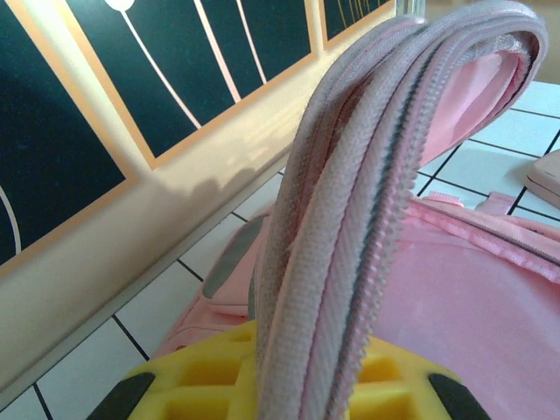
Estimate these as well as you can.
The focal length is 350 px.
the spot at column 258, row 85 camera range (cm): 50
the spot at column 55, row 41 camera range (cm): 31
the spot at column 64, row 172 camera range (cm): 36
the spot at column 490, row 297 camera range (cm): 26
